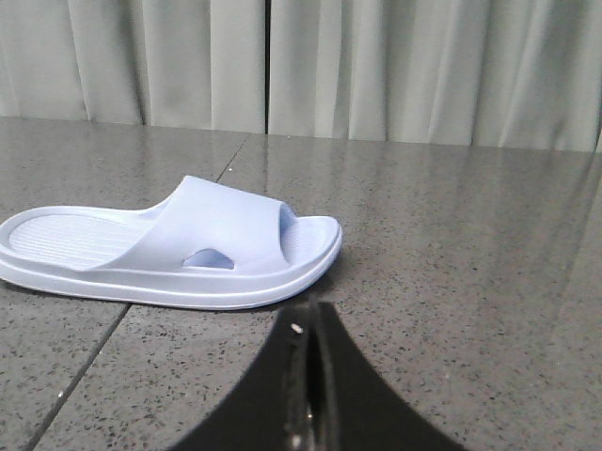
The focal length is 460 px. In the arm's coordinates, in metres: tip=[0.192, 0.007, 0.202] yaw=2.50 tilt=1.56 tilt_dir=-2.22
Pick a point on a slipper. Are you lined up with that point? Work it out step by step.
Slipper: at (180, 250)
Where the gripper would land if lowered straight down: below the image
Offset right in the image ~ -0.074 m
Offset up in the image ~ 0.158 m
Image right, in the arm's axes = (cos(yaw), sin(yaw)) = (cos(2.50), sin(2.50)) = (-0.801, 0.598)
Image up, in the arm's axes = (-sin(yaw), cos(yaw)) = (-0.598, -0.801)
Move = offset right * image right + offset up * image up = -0.074 * (-0.801, 0.598) + 0.158 * (-0.598, -0.801) = (-0.035, -0.171) m
Goal = tip + move = (0.192, 0.007) + (-0.035, -0.171) = (0.157, -0.164) m
Length of the move = sqrt((-0.035)**2 + (-0.171)**2) = 0.175 m
Lined up (within 0.02 m)? 0.175 >= 0.02, so no
